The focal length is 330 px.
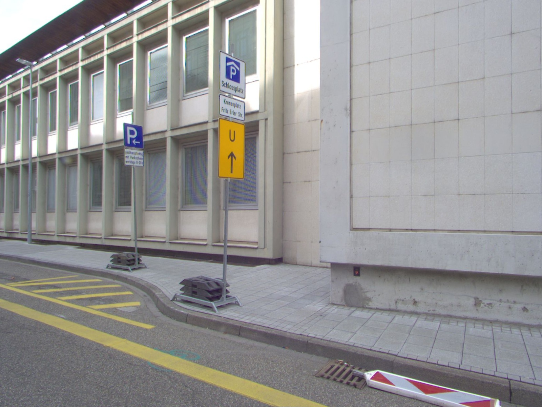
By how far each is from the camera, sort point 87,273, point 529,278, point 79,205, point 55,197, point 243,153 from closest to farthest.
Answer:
1. point 529,278
2. point 243,153
3. point 87,273
4. point 79,205
5. point 55,197

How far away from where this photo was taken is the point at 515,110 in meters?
4.34

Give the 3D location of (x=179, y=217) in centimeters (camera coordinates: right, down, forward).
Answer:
(-320, 47, 1163)

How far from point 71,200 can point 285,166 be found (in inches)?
458

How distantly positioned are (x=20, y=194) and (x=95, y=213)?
8.32 m

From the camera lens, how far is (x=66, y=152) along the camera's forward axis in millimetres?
15412

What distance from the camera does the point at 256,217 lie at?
387 inches

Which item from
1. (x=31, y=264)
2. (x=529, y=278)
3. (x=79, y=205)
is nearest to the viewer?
(x=529, y=278)

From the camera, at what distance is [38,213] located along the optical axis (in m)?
16.7

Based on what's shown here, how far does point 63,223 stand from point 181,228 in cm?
797

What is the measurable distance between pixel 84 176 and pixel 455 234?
14.9 metres

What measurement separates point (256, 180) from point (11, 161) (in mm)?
16818

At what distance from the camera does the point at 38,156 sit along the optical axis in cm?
1688

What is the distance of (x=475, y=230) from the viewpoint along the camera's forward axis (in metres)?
4.52

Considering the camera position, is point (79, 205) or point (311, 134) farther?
point (79, 205)

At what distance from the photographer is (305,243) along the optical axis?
914 centimetres

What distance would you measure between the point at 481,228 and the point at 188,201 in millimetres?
9206

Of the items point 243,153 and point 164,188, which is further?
point 164,188

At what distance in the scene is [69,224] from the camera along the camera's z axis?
15.6 m

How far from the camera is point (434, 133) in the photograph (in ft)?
15.7

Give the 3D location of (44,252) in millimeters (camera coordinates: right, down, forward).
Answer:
(-8519, 1763, 12522)

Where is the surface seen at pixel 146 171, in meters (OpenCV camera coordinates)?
(-4.71, -1.15, 12.67)

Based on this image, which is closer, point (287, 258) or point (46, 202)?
point (287, 258)
